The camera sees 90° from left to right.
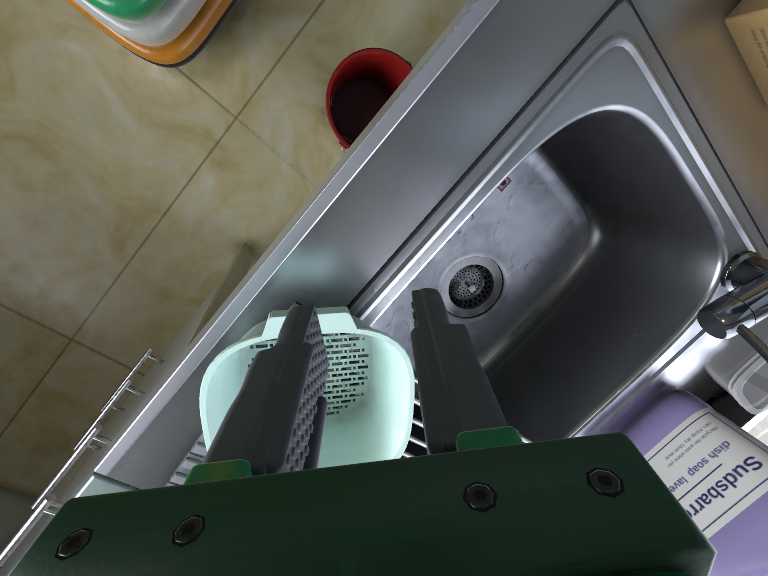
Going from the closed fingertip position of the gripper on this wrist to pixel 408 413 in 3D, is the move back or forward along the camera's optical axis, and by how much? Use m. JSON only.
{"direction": "forward", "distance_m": 0.189}

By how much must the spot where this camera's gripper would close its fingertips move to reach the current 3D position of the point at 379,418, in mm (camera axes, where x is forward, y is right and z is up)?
(238, 2, -116)

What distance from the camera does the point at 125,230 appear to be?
1049 millimetres

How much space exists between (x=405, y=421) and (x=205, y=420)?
6.55 inches

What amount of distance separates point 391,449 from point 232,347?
18.2 centimetres

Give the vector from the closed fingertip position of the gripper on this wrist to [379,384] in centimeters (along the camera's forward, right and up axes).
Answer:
(24.1, 0.1, -8.2)

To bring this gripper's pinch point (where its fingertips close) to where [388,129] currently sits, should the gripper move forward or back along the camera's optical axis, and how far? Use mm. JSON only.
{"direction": "forward", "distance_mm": 176}

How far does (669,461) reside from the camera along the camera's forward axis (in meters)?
0.47

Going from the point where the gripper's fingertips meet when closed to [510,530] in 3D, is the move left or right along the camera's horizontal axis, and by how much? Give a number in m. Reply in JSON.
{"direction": "right", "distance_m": 0.023}

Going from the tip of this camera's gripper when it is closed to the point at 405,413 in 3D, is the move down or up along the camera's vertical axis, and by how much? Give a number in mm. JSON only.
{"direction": "down", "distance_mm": 97}

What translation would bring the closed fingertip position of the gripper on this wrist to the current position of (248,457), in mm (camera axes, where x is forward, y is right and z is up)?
(-71, -22, -20)

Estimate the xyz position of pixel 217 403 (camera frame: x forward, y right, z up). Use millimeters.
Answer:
(318, -137, -95)

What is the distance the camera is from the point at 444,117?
33.6 centimetres

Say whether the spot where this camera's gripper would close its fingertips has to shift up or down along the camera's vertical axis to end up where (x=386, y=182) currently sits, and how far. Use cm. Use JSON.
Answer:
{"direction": "up", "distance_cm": 11.0}

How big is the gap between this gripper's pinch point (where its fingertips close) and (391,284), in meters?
0.23

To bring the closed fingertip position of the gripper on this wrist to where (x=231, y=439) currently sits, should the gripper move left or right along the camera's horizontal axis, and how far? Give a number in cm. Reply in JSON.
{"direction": "left", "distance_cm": 2.8}

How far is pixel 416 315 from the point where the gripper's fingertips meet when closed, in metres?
0.03

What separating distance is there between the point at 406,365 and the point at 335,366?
9.7cm

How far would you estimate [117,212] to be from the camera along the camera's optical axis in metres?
1.03

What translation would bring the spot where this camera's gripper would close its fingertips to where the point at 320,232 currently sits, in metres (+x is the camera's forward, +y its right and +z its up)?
(0.199, -0.052, 0.066)
